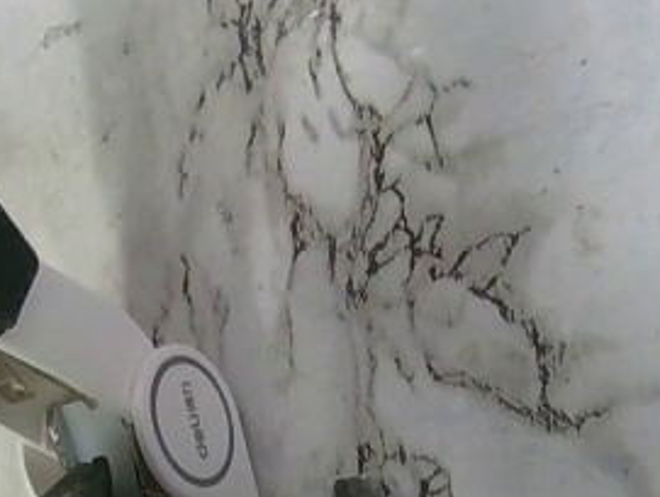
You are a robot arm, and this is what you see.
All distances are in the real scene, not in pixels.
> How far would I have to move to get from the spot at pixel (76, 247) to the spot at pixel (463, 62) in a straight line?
The distance is about 8 centimeters.
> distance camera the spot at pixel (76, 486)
About 13 centimeters.
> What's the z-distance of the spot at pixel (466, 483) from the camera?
Around 14 centimeters.
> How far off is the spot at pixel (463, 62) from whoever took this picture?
About 15 centimeters.
